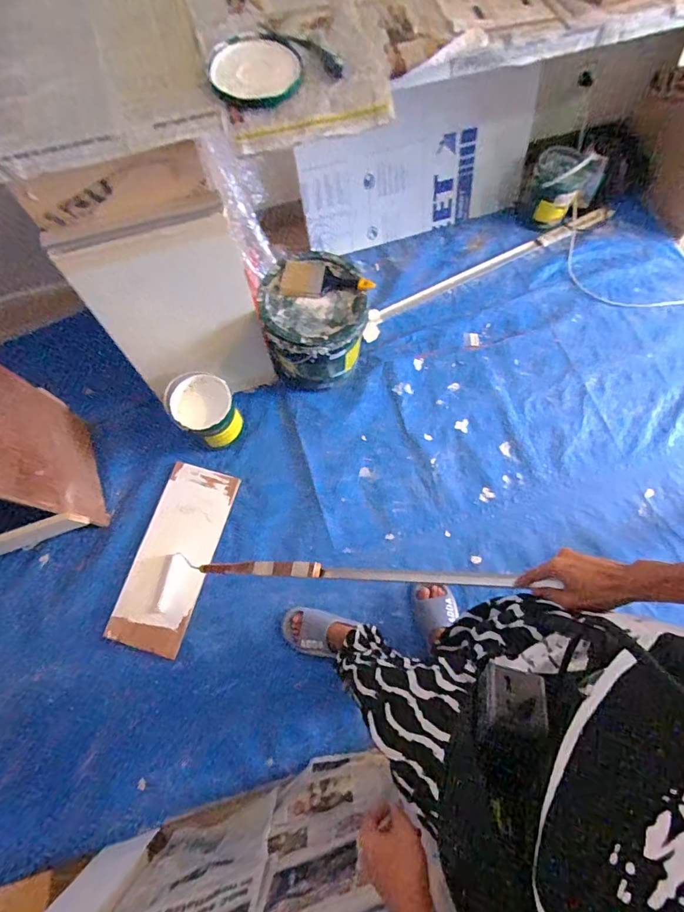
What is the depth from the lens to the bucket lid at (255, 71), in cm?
80.4
